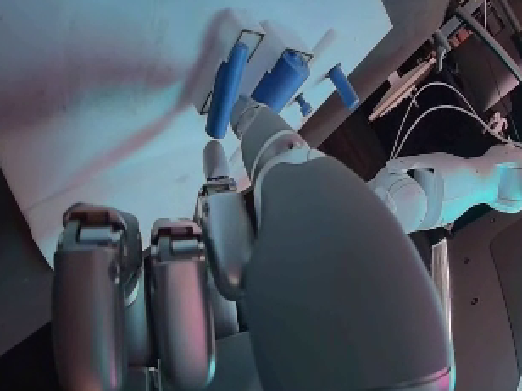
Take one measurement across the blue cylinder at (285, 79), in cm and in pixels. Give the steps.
Real size ≈ 2.0 cm
Endpoints: (272, 70), (298, 88)
Apparent size = √((298 − 272)² + (88 − 70)²) = 32 px
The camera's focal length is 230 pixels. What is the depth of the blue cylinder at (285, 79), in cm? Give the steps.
Distance from the camera = focal length × real size / apparent size = 230 × 2.0 / 32 = 14.4 cm
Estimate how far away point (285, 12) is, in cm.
13.1
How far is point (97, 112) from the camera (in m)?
0.092
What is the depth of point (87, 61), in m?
0.069
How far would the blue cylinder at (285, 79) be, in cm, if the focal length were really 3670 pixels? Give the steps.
Distance from the camera = focal length × real size / apparent size = 3670 × 2.0 / 32 = 229.4 cm
